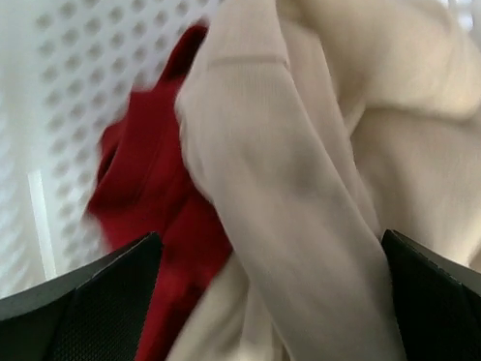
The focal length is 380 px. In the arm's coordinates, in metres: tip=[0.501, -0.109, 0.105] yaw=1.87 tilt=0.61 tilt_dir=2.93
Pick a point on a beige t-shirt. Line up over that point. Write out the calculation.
Beige t-shirt: at (329, 150)
Where the gripper would land: (269, 236)
Error right in the image ≈ 0.016 m
Error up in the image ≈ 0.037 m
Image right, in the arm's axes = (cos(yaw), sin(yaw)) = (cos(1.87), sin(1.87)) = (-0.295, 0.956)
Image up, in the arm's axes = (-sin(yaw), cos(yaw)) = (-0.956, -0.295)
Move = error right · image right + error up · image up = 0.016 · (-0.295, 0.956) + 0.037 · (-0.956, -0.295) = (-0.040, 0.004) m
New position = tip + move = (0.501, -0.109) + (-0.040, 0.004) = (0.461, -0.105) m
Distance to move = √((-0.040)² + 0.004²) = 0.040 m
Lined up before moving (within 0.02 m)? 0.040 ≥ 0.02, so no
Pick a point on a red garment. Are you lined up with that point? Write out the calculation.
Red garment: at (145, 179)
Where the gripper would land: (269, 236)
Error right in the image ≈ -0.044 m
Error up in the image ≈ 0.021 m
Image right, in the arm's axes = (cos(yaw), sin(yaw)) = (cos(1.87), sin(1.87)) = (-0.295, 0.956)
Image up, in the arm's axes = (-sin(yaw), cos(yaw)) = (-0.956, -0.295)
Move = error right · image right + error up · image up = -0.044 · (-0.295, 0.956) + 0.021 · (-0.956, -0.295) = (-0.007, -0.048) m
New position = tip + move = (0.501, -0.109) + (-0.007, -0.048) = (0.494, -0.157) m
Distance to move = √((-0.007)² + (-0.048)²) = 0.049 m
Lined up (within 0.02 m)? 0.049 ≥ 0.02, so no
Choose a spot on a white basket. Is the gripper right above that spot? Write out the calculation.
White basket: at (58, 53)
Where the gripper would land: (269, 236)
Error right in the image ≈ -0.077 m
Error up in the image ≈ 0.069 m
Image right, in the arm's axes = (cos(yaw), sin(yaw)) = (cos(1.87), sin(1.87)) = (-0.295, 0.956)
Image up, in the arm's axes = (-sin(yaw), cos(yaw)) = (-0.956, -0.295)
Move = error right · image right + error up · image up = -0.077 · (-0.295, 0.956) + 0.069 · (-0.956, -0.295) = (-0.043, -0.094) m
New position = tip + move = (0.501, -0.109) + (-0.043, -0.094) = (0.458, -0.203) m
Distance to move = √((-0.043)² + (-0.094)²) = 0.103 m
Lined up (within 0.02 m)? 0.103 ≥ 0.02, so no
